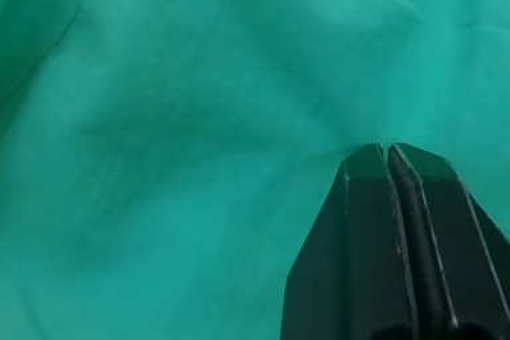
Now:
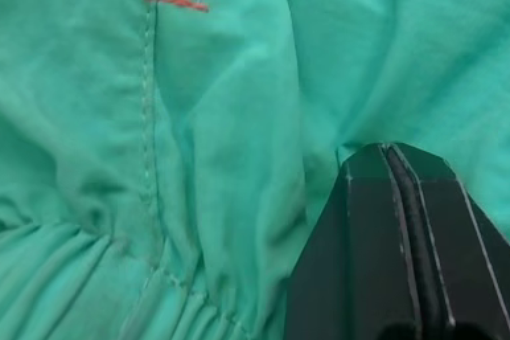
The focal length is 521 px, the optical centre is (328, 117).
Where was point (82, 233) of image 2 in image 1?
out of view
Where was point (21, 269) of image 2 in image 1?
out of view
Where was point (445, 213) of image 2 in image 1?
on the gripper
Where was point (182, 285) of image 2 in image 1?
out of view
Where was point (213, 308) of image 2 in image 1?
out of view
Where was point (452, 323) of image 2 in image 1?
on the gripper
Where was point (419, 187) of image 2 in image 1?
on the gripper
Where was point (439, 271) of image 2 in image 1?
on the gripper
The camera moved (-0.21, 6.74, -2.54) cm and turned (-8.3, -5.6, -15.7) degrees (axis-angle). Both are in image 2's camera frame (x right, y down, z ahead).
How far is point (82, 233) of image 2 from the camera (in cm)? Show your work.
Same point in image 1: out of view, so can't triangulate
Estimated depth: about 8.3 cm
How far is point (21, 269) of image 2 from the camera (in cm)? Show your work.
Same point in image 1: out of view, so can't triangulate
Estimated depth: about 7.7 cm
